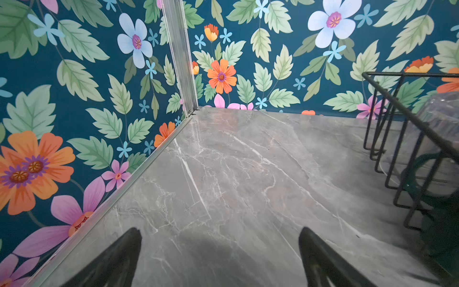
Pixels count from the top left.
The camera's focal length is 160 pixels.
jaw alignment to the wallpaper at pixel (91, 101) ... 208 millimeters left; 30 millimeters up
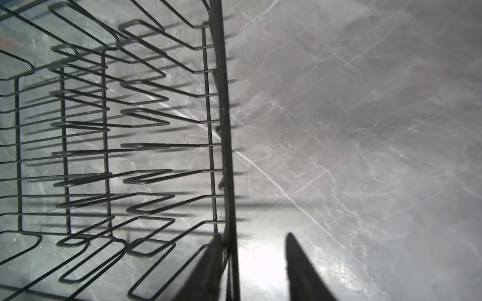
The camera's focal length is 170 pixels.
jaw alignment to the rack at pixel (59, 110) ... 306 millimeters left; 16 millimeters up
